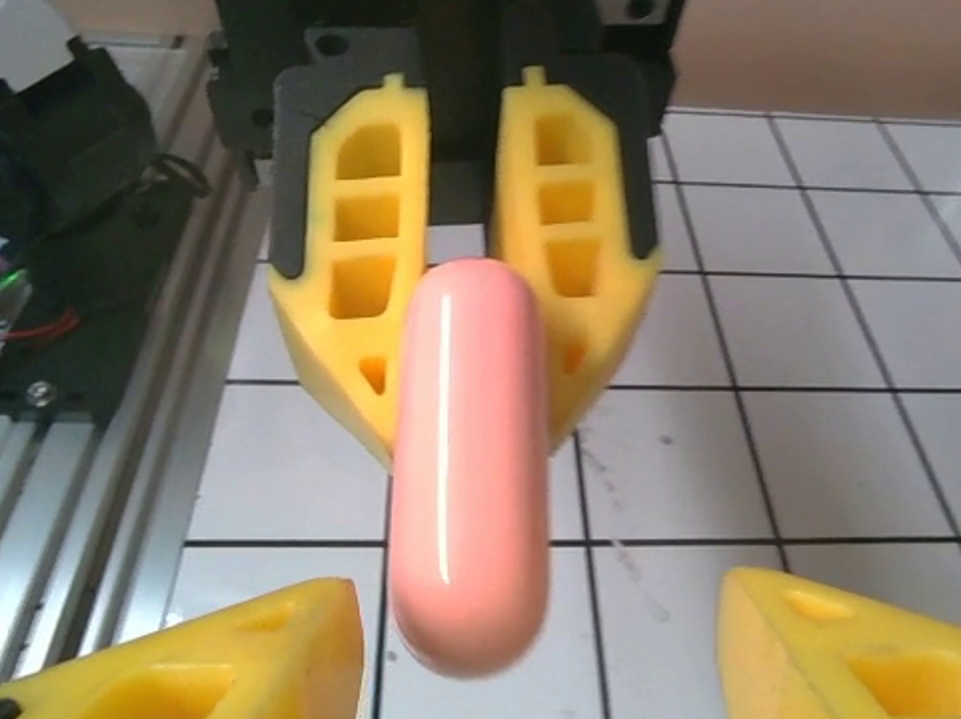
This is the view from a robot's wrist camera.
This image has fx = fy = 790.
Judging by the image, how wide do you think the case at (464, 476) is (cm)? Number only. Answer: 2.0
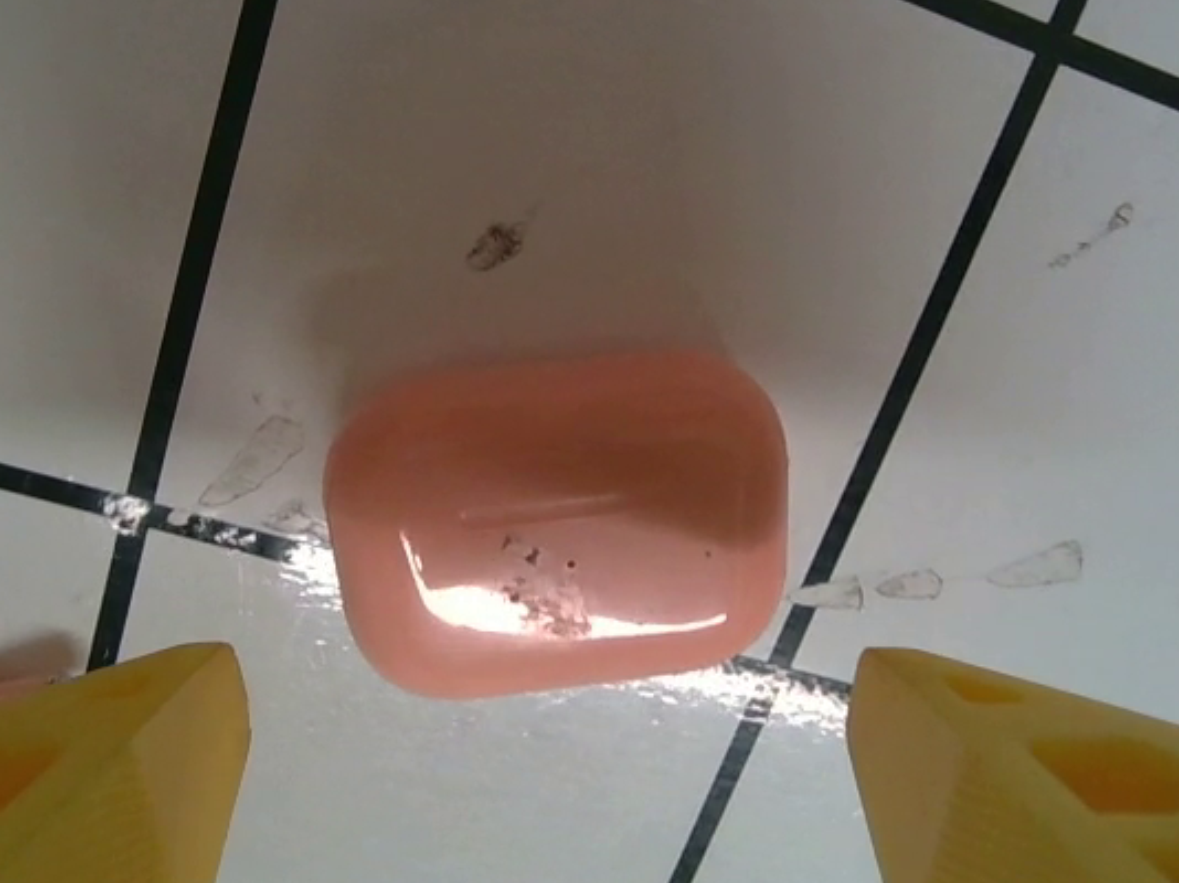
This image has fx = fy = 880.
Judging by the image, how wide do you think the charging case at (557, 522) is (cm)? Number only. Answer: 5.9
